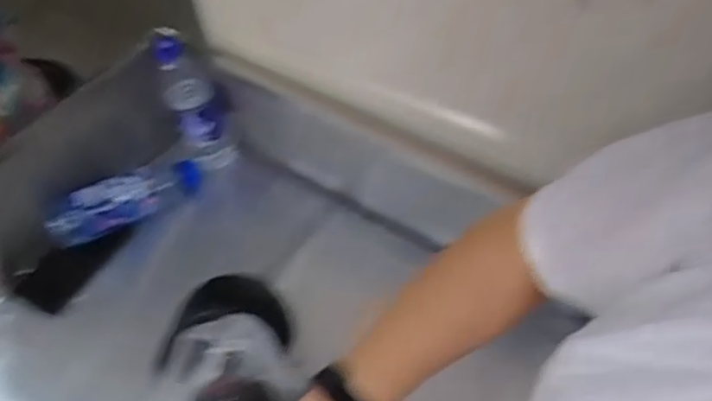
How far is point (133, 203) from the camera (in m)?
0.846
